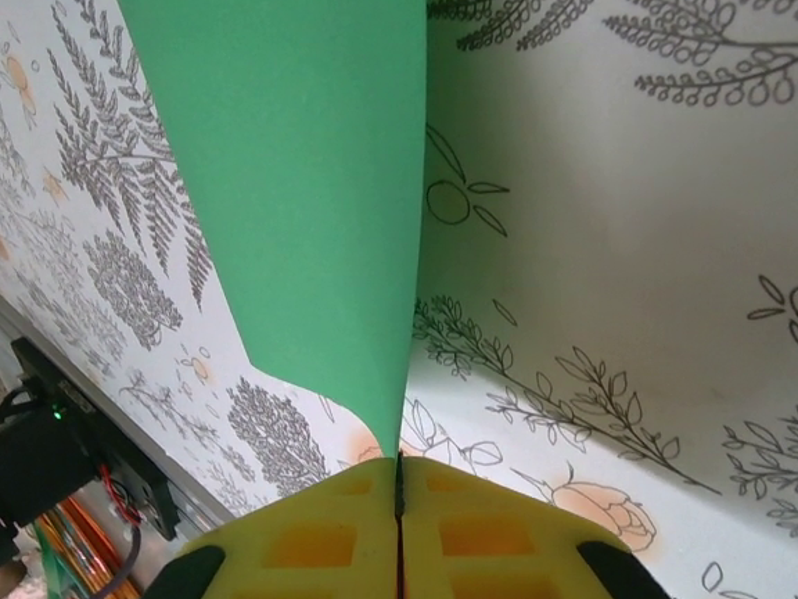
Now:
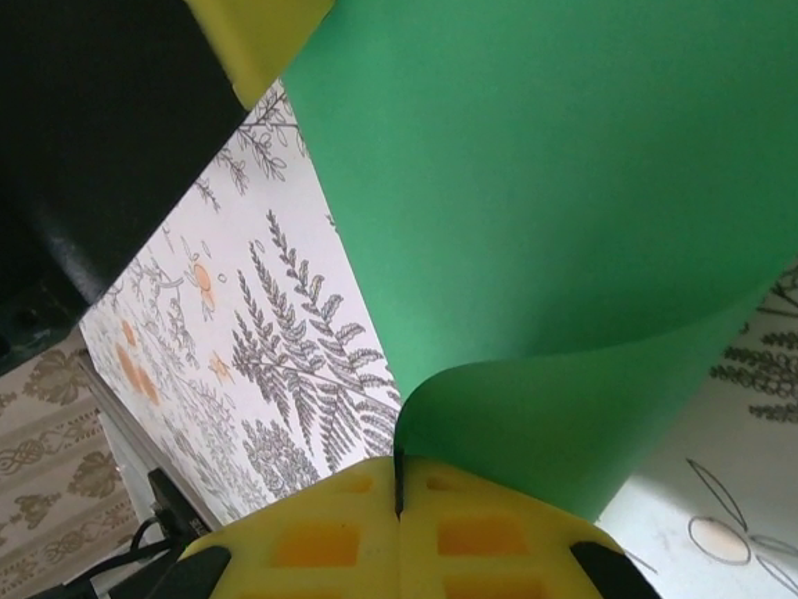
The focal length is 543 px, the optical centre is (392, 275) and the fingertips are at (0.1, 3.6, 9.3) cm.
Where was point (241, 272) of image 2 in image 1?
[51, 50]
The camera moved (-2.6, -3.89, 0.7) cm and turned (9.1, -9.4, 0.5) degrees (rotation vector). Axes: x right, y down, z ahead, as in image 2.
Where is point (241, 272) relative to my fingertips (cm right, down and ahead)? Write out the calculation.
Same point in image 1: (51, 50)
Lens distortion: small
Corrected for the turn = (51, 50) rotated by (-9.1, 9.4, -0.5) degrees = (176, 161)
Disparity in y = 161 - 272 = -111 px
Pixels from centre = 161 - 275 = -114 px
Depth = (focal length * move down - pixels from centre * move ahead) / disparity = (543 * (-3.89) - (-114) * 0.7) / (-111) = (-2112.27 - (-79.8)) / (-111) = -2032.47 / (-111) = 18.3 cm
Right of the camera = (x - centre x) * depth / focal length = (241 - 392) * 18.3 / 543 = -5.1 cm
Down from the camera = (y - centre y) * depth / focal length = (272 - 275) * 18.3 / 543 = -0.1 cm
Offset = (right, down, depth) - fingertips = (-5.1, -0.1, 18.3) - (0.1, 3.6, 9.3) = (-5.2, -3.7, 9.0) cm
Between the fingers? no
